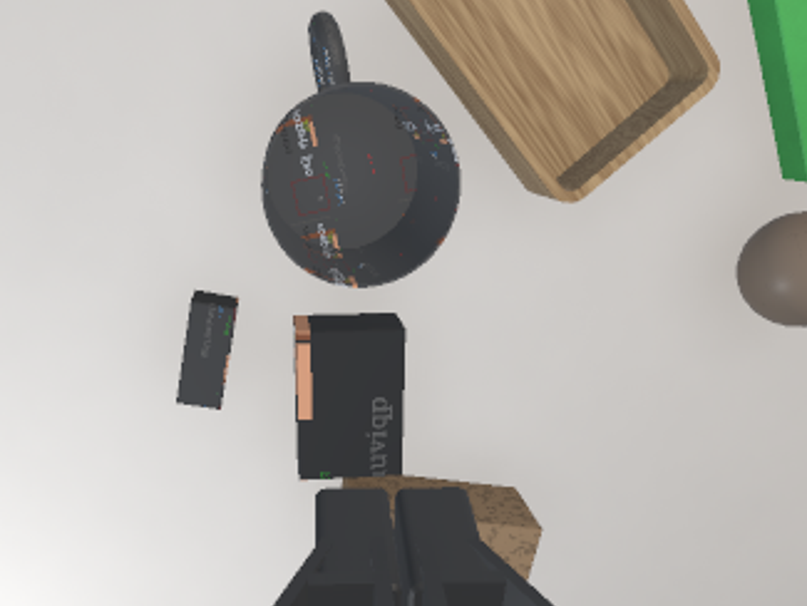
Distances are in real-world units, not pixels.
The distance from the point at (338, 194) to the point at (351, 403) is 10.1 cm.
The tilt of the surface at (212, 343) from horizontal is 0°.
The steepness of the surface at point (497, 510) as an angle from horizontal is 90°.
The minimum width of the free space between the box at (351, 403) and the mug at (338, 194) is 3.3 cm.
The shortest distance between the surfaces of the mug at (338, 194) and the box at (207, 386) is 4.2 cm.
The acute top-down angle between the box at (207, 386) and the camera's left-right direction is 77°.
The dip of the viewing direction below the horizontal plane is 73°.
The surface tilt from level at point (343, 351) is 0°.
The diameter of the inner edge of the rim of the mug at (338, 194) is 7.3 cm.
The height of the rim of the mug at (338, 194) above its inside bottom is 7.7 cm.
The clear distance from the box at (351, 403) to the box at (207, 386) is 2.8 cm.
